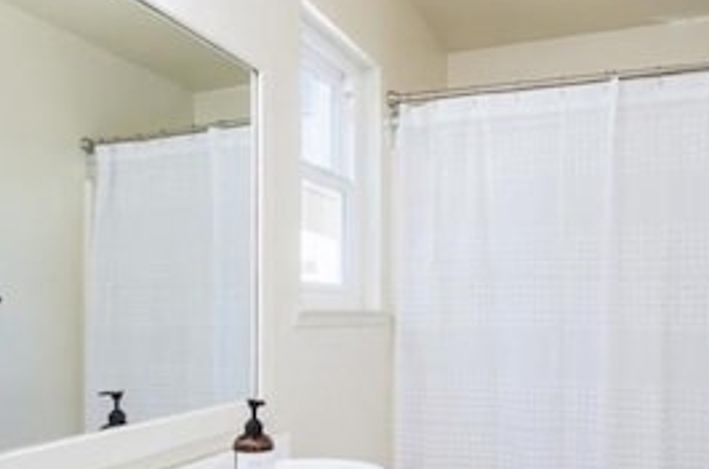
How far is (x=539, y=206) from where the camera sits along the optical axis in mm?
2207

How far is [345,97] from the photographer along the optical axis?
2342 millimetres

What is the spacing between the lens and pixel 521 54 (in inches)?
125

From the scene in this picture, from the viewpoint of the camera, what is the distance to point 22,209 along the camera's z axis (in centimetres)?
111

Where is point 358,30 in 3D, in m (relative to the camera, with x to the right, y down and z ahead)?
(0.02, -0.64, 2.26)

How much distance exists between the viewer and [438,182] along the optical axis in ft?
7.69

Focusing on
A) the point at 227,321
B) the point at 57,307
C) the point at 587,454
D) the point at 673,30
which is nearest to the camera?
the point at 57,307

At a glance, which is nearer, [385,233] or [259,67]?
[259,67]

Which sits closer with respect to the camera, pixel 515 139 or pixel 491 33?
pixel 515 139

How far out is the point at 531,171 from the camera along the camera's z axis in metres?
2.23

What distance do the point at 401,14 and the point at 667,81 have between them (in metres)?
1.01

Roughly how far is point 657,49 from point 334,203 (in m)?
1.72

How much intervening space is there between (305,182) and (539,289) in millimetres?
825

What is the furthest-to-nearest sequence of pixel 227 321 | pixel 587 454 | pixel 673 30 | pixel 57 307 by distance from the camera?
1. pixel 673 30
2. pixel 587 454
3. pixel 227 321
4. pixel 57 307

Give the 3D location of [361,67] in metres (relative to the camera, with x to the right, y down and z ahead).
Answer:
(0.03, -0.55, 2.37)

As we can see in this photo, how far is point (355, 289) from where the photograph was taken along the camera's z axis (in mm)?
2265

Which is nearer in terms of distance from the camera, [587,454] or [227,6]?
[227,6]

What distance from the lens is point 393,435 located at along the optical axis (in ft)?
7.50

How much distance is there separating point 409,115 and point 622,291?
0.93m

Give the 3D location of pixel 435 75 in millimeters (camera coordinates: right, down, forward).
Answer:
(362, -674, 3069)

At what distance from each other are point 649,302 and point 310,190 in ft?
3.53

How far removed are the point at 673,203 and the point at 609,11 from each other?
114cm

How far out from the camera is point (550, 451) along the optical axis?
2.09m
